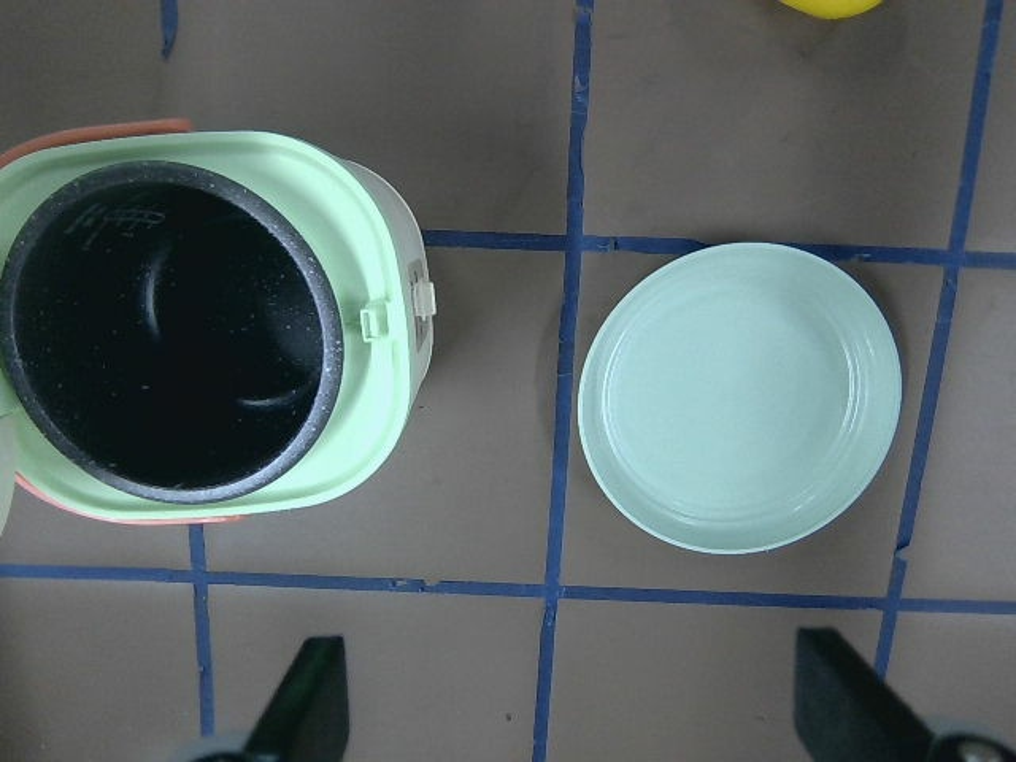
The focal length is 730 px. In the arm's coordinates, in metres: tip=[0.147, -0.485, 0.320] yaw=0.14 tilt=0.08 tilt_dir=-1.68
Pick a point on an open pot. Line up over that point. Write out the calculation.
Open pot: at (167, 326)
Spot straight below the gripper: (541, 385)
Offset right in the picture ≈ -0.208 m
Offset up in the picture ≈ 0.050 m
Picture right, in the arm's axes = (cos(yaw), sin(yaw)) = (cos(0.14), sin(0.14)) = (0.990, 0.140)
Picture up, in the arm's axes = (-sin(yaw), cos(yaw)) = (-0.140, 0.990)
Move = offset right * picture right + offset up * picture up = -0.208 * (0.990, 0.140) + 0.050 * (-0.140, 0.990) = (-0.213, 0.020) m
Target = tip + move = (0.147, -0.485) + (-0.213, 0.020) = (-0.066, -0.465) m
Length of the move = sqrt((-0.213)^2 + 0.020^2) = 0.214 m
Already lined up (within 0.02 m)? 0.214 >= 0.02, so no
